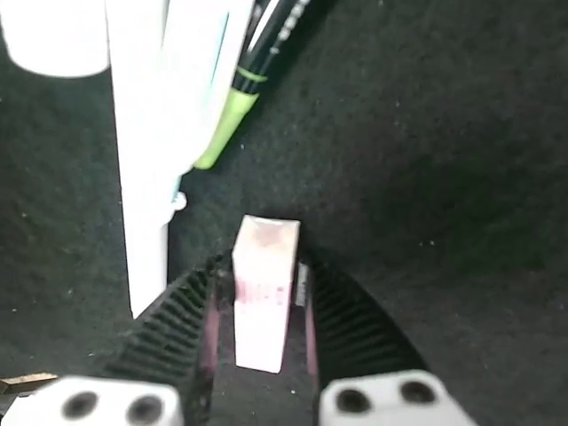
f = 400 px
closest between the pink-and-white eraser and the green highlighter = the green highlighter
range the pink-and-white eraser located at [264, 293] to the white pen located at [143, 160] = 5 centimetres
